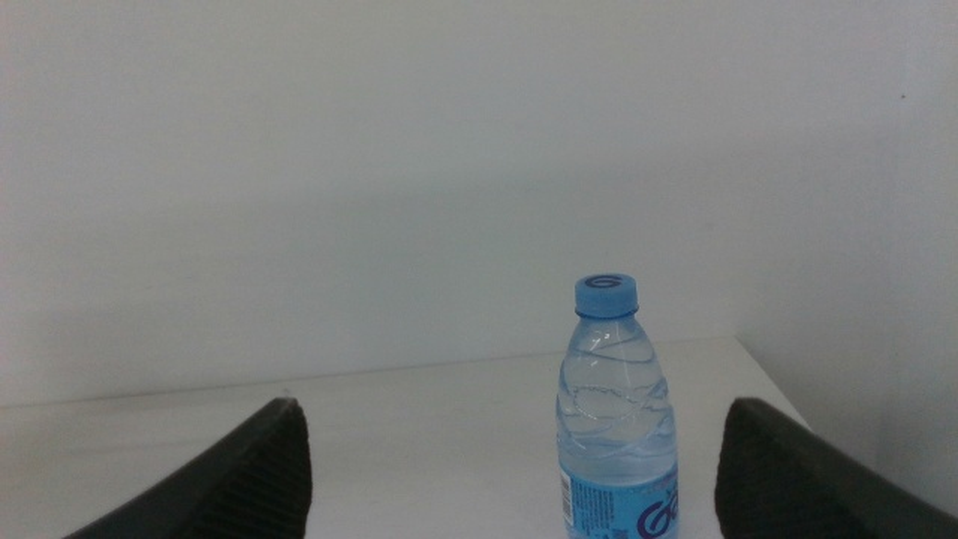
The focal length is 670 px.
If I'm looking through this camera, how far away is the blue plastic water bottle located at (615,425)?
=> 35.0 centimetres.
